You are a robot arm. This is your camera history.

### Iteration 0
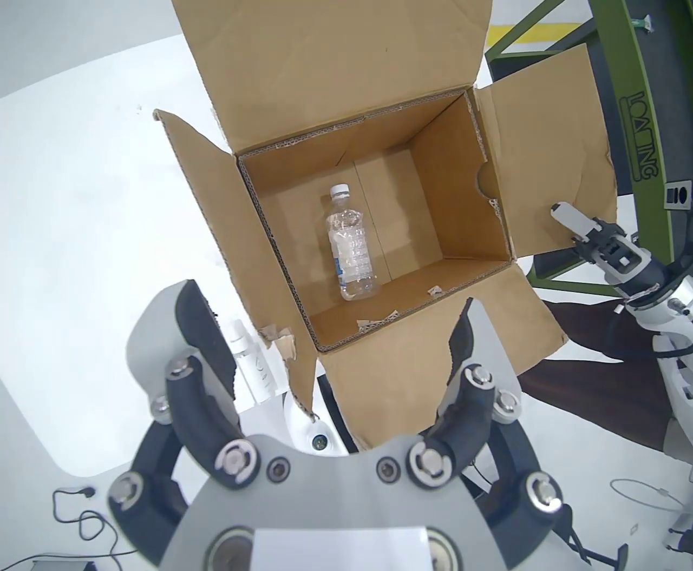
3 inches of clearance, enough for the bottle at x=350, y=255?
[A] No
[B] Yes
B

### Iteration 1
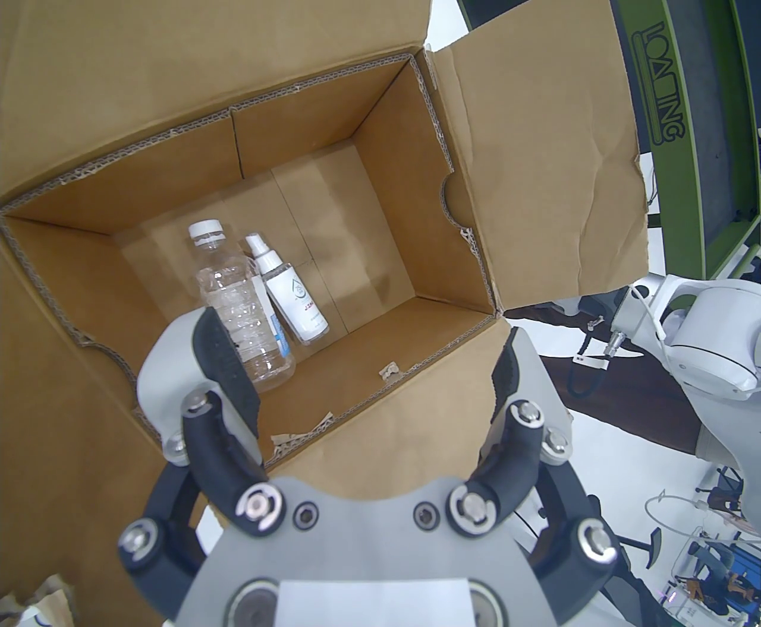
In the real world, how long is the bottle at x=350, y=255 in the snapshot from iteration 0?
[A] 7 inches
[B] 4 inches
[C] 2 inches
A
